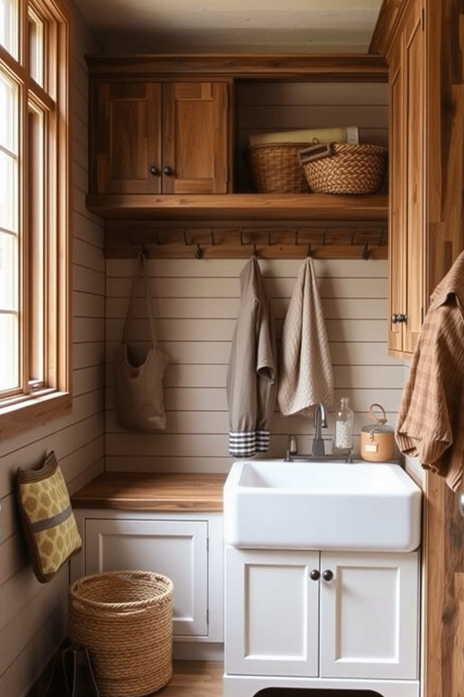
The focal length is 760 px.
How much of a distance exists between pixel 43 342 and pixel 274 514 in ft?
3.23

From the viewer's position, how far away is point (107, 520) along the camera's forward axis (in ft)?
9.19

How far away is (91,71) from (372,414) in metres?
1.77

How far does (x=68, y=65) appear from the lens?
2.68 m

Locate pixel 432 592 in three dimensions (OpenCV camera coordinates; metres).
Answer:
(0.63, 0.77, 2.38)

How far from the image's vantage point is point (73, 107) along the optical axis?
275 cm

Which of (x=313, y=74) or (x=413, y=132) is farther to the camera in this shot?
(x=313, y=74)

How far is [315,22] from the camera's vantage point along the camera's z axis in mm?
2978

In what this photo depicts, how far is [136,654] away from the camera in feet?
8.22

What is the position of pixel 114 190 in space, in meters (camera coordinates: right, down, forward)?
(-0.46, -0.61, 2.97)

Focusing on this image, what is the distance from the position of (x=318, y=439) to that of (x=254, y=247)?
0.84m

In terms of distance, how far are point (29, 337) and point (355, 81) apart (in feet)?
5.55

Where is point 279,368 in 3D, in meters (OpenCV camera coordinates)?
(0.20, 0.08, 3.13)

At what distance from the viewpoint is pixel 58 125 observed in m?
2.66

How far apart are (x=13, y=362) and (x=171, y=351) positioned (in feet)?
3.06

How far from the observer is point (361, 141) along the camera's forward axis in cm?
317

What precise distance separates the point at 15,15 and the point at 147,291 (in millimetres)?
1187

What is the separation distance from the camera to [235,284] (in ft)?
10.6

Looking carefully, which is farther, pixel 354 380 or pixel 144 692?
pixel 354 380

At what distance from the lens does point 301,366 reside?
121 inches

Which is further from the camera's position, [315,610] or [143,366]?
[143,366]
